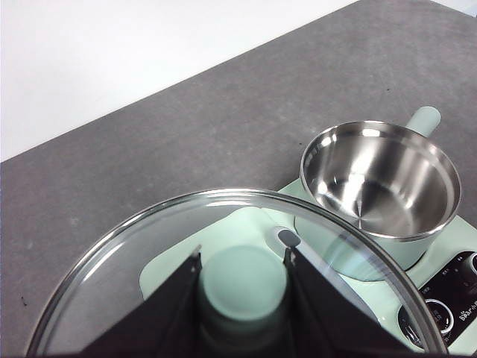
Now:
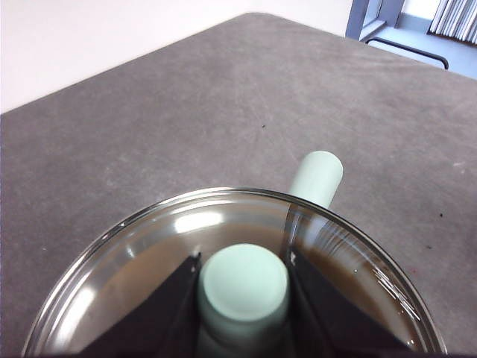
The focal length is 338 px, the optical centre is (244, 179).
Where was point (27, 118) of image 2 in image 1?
[227, 71]
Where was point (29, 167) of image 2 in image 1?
[234, 102]
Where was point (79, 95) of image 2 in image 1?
[257, 57]
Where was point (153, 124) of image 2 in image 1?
[307, 82]
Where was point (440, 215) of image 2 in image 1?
out of view
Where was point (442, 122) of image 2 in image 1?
out of view
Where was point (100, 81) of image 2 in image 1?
[270, 47]
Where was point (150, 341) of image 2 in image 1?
on the gripper
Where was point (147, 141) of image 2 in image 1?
[304, 93]
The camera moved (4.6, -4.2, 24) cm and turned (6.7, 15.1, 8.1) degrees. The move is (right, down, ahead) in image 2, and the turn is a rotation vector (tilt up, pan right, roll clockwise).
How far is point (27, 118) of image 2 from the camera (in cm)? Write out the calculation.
Match in image 1: (227, 71)
Lens distortion: small
Without the rotation = (227, 71) rotated by (-6.7, -15.1, -8.1) degrees = (123, 119)
Disparity in x = 123 - 27 = 96 px
Pixels from centre = 123 - 244 = -121 px
Depth = (focal length * move right - pixels from centre * move ahead) / disparity = (338 * 4.6 - (-121) * 24) / 96 = (1554.8 - (-2904)) / 96 = 4458.8 / 96 = 46.4 cm
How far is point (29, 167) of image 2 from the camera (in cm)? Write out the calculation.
Match in image 1: (234, 102)
Lens distortion: small
Without the rotation = (234, 102) rotated by (-6.7, -15.1, -8.1) degrees = (135, 149)
Disparity in x = 135 - 29 = 106 px
Pixels from centre = 135 - 244 = -109 px
Depth = (focal length * move right - pixels from centre * move ahead) / disparity = (338 * 4.6 - (-109) * 24) / 106 = (1554.8 - (-2616)) / 106 = 4170.8 / 106 = 39.3 cm
